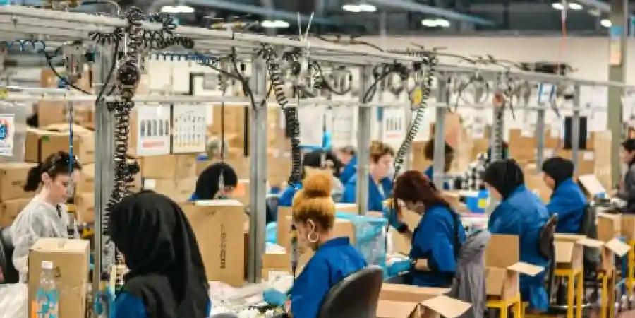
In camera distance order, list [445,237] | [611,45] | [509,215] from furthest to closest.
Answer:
[611,45]
[509,215]
[445,237]

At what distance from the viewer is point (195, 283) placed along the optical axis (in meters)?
2.72

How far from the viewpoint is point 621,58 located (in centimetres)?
980

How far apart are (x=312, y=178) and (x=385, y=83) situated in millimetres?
1864

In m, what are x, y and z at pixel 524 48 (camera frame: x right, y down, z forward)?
(2.71, -1.44, 11.91)

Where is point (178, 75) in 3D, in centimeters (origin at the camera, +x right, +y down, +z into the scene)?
(-177, -107, 1164)

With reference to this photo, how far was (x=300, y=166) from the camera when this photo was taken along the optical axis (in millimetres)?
4215

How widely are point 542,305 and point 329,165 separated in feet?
11.0

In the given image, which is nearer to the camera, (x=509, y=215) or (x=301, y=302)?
(x=301, y=302)

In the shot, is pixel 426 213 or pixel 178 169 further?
pixel 178 169

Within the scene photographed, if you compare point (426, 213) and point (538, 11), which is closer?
point (426, 213)

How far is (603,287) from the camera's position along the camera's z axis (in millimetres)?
6402

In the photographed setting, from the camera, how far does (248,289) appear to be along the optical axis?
158 inches

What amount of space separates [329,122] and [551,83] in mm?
3102

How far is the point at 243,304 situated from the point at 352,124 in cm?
270

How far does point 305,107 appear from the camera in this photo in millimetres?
4781

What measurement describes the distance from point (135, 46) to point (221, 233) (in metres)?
1.24

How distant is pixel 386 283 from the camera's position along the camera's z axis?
180 inches

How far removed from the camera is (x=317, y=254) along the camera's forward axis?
3.40 m

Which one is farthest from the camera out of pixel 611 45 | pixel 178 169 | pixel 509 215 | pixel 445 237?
pixel 611 45

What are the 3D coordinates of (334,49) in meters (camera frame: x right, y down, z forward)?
(0.08, -0.50, 4.15)

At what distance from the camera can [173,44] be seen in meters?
3.42

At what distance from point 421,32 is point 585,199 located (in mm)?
5809
